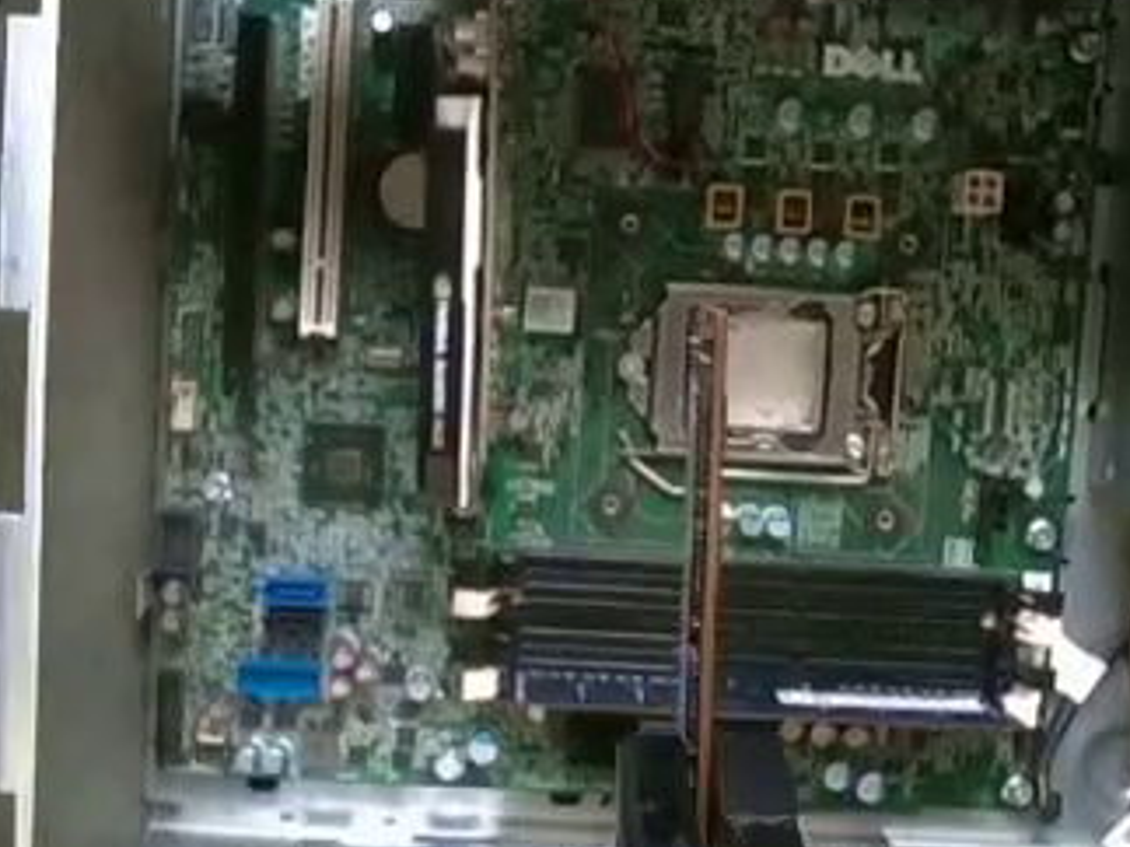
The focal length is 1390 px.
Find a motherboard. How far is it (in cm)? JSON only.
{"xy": [823, 159], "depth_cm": 36.9}
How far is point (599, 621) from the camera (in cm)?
37.2
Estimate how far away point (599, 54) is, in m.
0.366
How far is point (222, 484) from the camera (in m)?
0.369
